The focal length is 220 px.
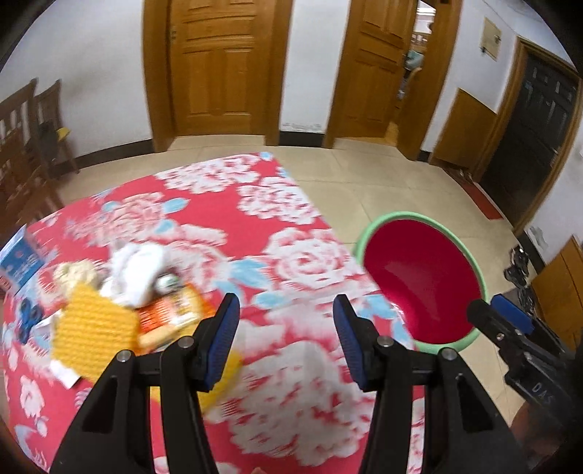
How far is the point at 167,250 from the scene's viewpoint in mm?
236

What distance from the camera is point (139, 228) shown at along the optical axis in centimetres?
25.2

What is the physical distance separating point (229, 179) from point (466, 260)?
1.419 feet

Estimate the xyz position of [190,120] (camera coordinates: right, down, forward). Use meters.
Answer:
(-0.818, -1.007, 1.546)

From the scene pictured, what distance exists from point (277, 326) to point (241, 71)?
176.7 centimetres

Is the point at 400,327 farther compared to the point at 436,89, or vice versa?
the point at 436,89

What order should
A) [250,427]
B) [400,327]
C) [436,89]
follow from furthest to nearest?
[436,89] → [400,327] → [250,427]

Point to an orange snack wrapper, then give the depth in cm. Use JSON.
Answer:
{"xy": [171, 315], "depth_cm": 16.7}

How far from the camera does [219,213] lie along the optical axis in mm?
284

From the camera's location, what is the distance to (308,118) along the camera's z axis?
4.831 ft

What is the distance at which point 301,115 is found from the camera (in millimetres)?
1443

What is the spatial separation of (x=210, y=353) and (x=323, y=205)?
3.831 ft

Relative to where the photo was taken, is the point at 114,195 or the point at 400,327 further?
the point at 114,195

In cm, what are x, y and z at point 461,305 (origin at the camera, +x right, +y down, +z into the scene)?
(30.9, 11.4, 30.3)

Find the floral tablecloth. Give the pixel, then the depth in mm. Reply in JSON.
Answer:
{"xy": [225, 226], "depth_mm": 270}

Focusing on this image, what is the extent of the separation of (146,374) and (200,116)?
6.393ft

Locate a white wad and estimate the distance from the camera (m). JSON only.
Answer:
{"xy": [141, 270], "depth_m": 0.161}

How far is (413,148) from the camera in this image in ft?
5.733

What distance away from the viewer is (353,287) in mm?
228

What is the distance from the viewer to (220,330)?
0.291 feet
